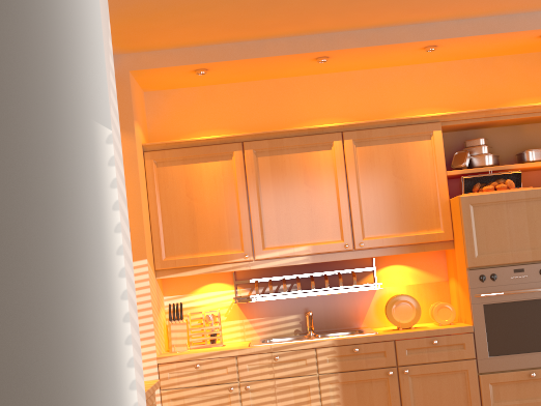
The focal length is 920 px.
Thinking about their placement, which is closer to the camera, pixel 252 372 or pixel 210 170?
pixel 252 372

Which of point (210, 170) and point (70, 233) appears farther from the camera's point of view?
point (210, 170)

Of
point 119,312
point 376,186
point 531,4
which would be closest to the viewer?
point 119,312

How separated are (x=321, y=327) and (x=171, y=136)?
155cm

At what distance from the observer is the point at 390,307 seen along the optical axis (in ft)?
17.8

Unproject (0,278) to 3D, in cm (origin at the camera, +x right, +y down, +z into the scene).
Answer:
(-49, 14, 167)

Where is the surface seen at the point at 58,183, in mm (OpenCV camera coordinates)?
(-387, -35, 1682)

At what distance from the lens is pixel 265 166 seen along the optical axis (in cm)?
553

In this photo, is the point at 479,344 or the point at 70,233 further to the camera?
the point at 479,344

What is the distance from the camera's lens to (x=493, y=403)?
203 inches

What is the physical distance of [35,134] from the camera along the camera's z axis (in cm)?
169

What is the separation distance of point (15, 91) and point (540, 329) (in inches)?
162

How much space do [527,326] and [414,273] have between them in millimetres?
861

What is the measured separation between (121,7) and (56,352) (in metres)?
3.06

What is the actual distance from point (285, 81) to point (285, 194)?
0.82 m

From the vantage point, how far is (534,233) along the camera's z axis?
522 centimetres

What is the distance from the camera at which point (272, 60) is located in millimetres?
5402

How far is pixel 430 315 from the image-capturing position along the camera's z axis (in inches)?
220

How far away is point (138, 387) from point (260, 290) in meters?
4.13

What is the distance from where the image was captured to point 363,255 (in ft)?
18.1

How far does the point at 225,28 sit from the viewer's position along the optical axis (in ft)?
16.4

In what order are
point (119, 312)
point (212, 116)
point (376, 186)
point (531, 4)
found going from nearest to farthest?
point (119, 312) → point (531, 4) → point (376, 186) → point (212, 116)

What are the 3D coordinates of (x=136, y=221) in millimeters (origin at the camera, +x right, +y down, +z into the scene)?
(-764, 104, 5228)
